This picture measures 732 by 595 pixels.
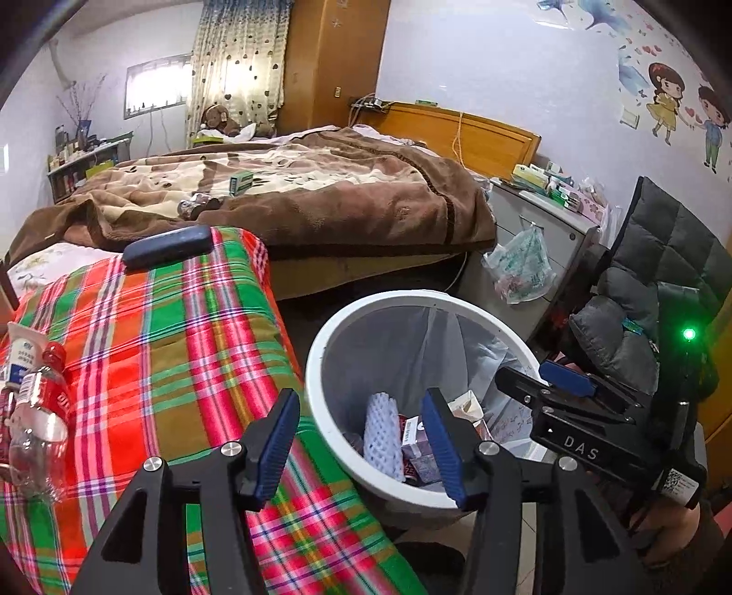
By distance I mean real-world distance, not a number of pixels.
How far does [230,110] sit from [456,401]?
2673 millimetres

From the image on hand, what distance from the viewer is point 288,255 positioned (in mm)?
627

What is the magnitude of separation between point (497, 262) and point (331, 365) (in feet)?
2.71

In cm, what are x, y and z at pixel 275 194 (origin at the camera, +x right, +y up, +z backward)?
(-24.2, 35.1, -69.8)

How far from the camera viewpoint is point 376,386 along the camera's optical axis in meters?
0.33

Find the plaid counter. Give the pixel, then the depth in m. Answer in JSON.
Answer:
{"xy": [183, 347], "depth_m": 0.216}

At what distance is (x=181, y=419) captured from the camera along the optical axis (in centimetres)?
16.9

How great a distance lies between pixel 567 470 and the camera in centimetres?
5.8

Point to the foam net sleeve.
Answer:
(380, 433)

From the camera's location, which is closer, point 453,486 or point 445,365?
point 453,486

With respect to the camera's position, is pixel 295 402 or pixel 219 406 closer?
pixel 295 402

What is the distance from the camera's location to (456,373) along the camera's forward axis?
0.35 meters

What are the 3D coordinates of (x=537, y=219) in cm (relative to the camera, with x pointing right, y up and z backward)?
(56.6, 32.8, -74.3)

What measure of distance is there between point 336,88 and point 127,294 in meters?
2.06

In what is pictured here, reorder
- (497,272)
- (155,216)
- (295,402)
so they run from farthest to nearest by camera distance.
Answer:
(497,272) → (155,216) → (295,402)

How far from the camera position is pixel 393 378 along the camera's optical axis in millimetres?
342

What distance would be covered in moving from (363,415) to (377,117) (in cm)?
202.0

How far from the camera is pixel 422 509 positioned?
0.501 feet

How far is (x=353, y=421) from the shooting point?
1.013 ft
